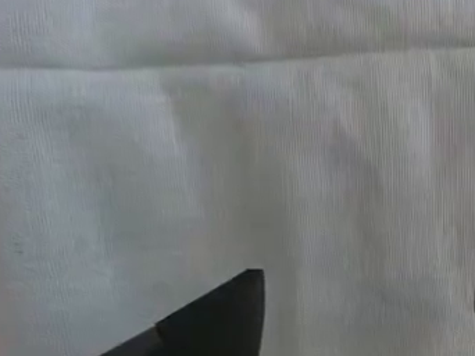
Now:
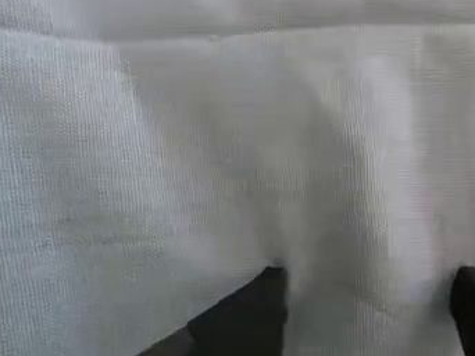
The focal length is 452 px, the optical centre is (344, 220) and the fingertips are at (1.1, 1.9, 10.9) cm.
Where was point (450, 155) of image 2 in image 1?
[463, 166]
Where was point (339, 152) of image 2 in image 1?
[361, 166]
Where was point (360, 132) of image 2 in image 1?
[380, 148]
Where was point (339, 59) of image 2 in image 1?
[359, 82]
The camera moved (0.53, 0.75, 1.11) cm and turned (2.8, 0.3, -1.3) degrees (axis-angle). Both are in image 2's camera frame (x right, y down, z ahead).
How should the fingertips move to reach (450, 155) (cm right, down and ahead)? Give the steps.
Match in image 1: (463, 166)
Lens distortion: small
With the camera's turn undone = (463, 166) rotated by (-2.8, -0.3, 1.3) degrees = (461, 191)
Shift in y = 191 − 155 = 36 px
Pixels from centre = 191 − 220 = -29 px
Depth = (focal length × move down − pixels from centre × move ahead) / shift = (452 × 0.75 − (-29) × 1.11) / 36 = (339 − (-32.19)) / 36 = 371.19 / 36 = 10.3 cm
Right of the camera = (x − centre x) × depth / focal length = (450 − 344) × 10.3 / 452 = 2.4 cm
Down from the camera = (y − centre y) × depth / focal length = (155 − 220) × 10.3 / 452 = -1.5 cm
From the fingertips = (right, down, depth) − fingertips = (2.4, -1.5, 10.3) − (1.1, 1.9, 10.9) = (1.3, -3.4, -0.6) cm
Between the fingers? no
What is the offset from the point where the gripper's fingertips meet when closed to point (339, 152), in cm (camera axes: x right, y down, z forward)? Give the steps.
Match in image 1: (361, 166)
Lens distortion: small
With the camera's turn undone = (361, 166) rotated by (-2.8, -0.3, 1.3) degrees = (360, 189)
Shift in y = 189 − 152 = 37 px
Pixels from centre = 189 − 220 = -31 px
Depth = (focal length × move down − pixels from centre × move ahead) / shift = (452 × 0.75 − (-31) × 1.11) / 37 = (339 − (-34.41)) / 37 = 373.41 / 37 = 10.1 cm
Right of the camera = (x − centre x) × depth / focal length = (339 − 344) × 10.1 / 452 = -0.1 cm
Down from the camera = (y − centre y) × depth / focal length = (152 − 220) × 10.1 / 452 = -1.5 cm
From the fingertips = (right, down, depth) − fingertips = (-0.1, -1.5, 10.1) − (1.1, 1.9, 10.9) = (-1.2, -3.4, -0.8) cm
Between the fingers? no
